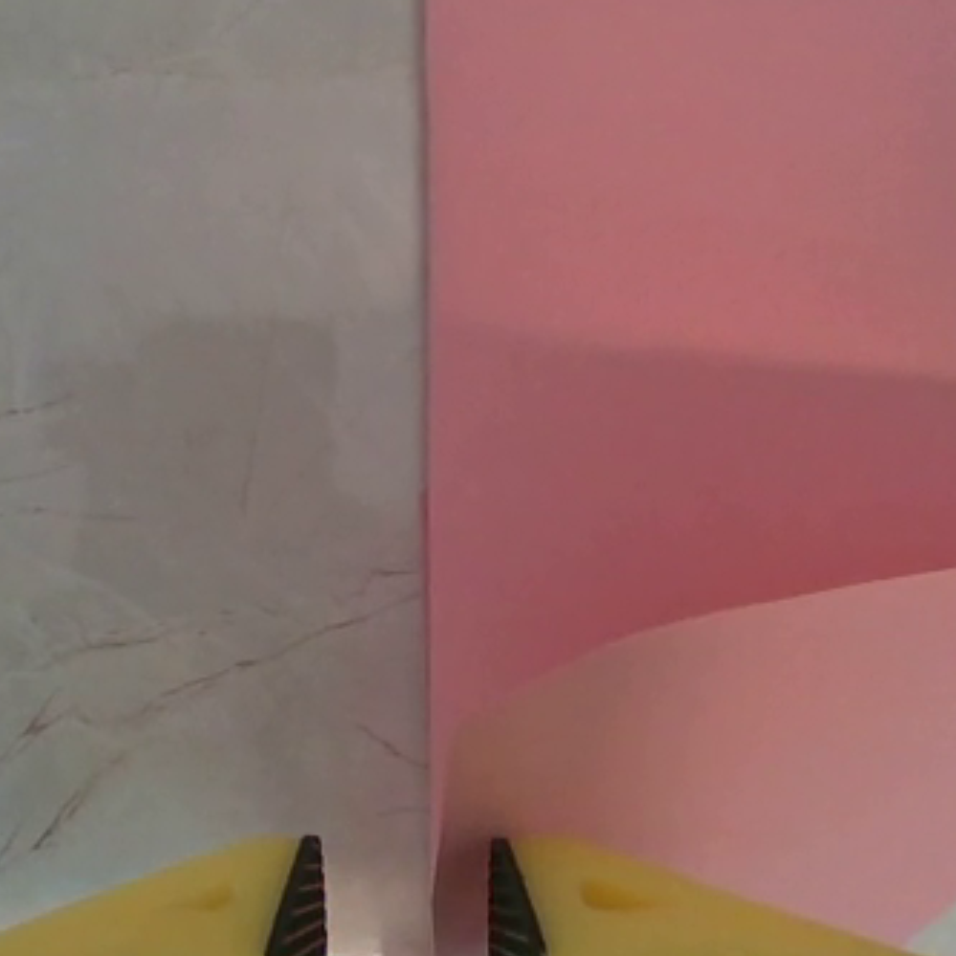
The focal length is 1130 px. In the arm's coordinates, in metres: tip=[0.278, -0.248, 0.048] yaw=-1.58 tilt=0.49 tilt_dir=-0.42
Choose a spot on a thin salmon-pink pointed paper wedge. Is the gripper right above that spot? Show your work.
Thin salmon-pink pointed paper wedge: at (882, 119)
Going straight down, the gripper lands at: (343, 786)
Error right in the picture ≈ 0.064 m
Error up in the picture ≈ 0.075 m
Picture right, in the arm's axes = (cos(yaw), sin(yaw)) = (cos(-1.58), sin(-1.58)) = (-0.009, -1.000)
Picture up, in the arm's axes = (-sin(yaw), cos(yaw)) = (1.000, -0.009)
Move = error right × picture right + error up × picture up = 0.064 × (-0.009, -1.000) + 0.075 × (1.000, -0.009) = (0.074, -0.065) m
Target = tip + move = (0.278, -0.248) + (0.074, -0.065) = (0.352, -0.313) m
Distance to move = √(0.074² + (-0.065)²) = 0.098 m
Lined up (within 0.02 m)? 0.098 ≥ 0.02, so no
